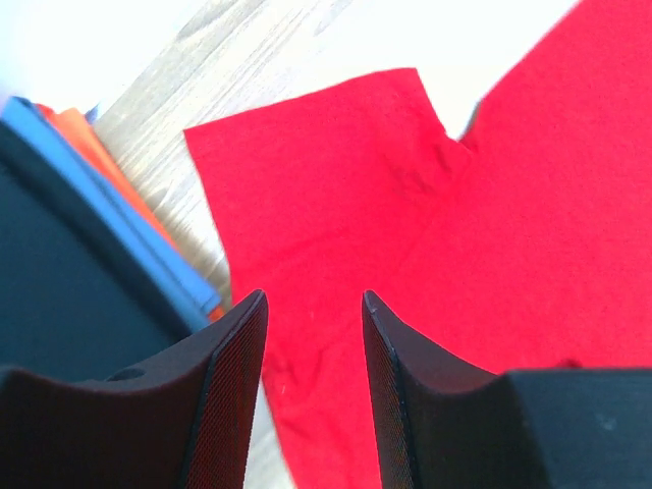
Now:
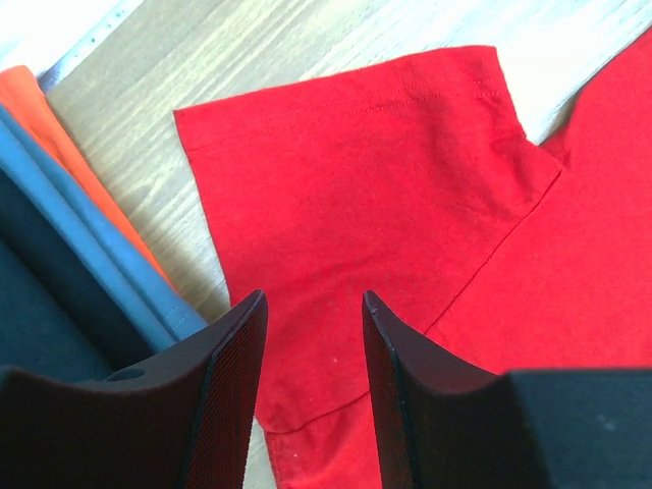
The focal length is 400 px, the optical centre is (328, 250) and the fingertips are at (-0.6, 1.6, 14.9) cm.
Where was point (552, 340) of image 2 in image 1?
[482, 290]
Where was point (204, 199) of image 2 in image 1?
[208, 194]
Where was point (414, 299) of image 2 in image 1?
[371, 262]
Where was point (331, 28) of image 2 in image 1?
[294, 62]
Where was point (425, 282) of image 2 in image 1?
[378, 248]
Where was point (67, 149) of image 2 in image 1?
[107, 164]
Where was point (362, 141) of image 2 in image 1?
[322, 143]
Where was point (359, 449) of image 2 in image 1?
[335, 386]
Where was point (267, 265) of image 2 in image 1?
[256, 242]
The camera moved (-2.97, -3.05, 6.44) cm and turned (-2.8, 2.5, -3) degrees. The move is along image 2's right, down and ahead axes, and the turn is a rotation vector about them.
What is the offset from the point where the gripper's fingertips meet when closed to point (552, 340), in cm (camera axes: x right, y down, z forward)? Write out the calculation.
In image 1: (482, 290)
Lens distortion: small
Corrected for the turn = (482, 290) rotated by (2.8, -2.5, 3) degrees = (460, 277)
Parallax in x = 460 - 552 = -92 px
Pixels from centre = 460 - 328 = 132 px
Depth = (focal length * move right - pixels from centre * move ahead) / parallax = (400 * (-2.97) - 132 * 6.44) / (-92) = (-1188 - 850.08) / (-92) = -2038.08 / (-92) = 22.2 cm
Right of the camera ≈ 12.6 cm
Down from the camera ≈ 5.1 cm
From the fingertips = (right, down, depth) - fingertips = (12.6, 5.1, 22.2) - (-0.6, 1.6, 14.9) = (13.2, 3.5, 7.3) cm
Would closing now pinch that exact spot? no
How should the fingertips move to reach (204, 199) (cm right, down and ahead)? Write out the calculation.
In image 1: (208, 194)
Lens distortion: small
Corrected for the turn = (208, 194) rotated by (2.8, -2.5, 3) degrees = (191, 166)
Parallax in y = 166 - 199 = -33 px
Pixels from centre = 166 - 250 = -84 px
Depth = (focal length * move down - pixels from centre * move ahead) / parallax = (400 * (-3.05) - (-84) * 6.44) / (-33) = (-1220 - (-540.96)) / (-33) = -679.04 / (-33) = 20.6 cm
Right of the camera = (x - centre x) * depth / focal length = (204 - 328) * 20.6 / 400 = -6.4 cm
Down from the camera = (y - centre y) * depth / focal length = (199 - 250) * 20.6 / 400 = -2.6 cm
From the fingertips = (right, down, depth) - fingertips = (-6.4, -2.6, 20.6) - (-0.6, 1.6, 14.9) = (-5.8, -4.2, 5.7) cm
Would closing now pinch that exact spot? no
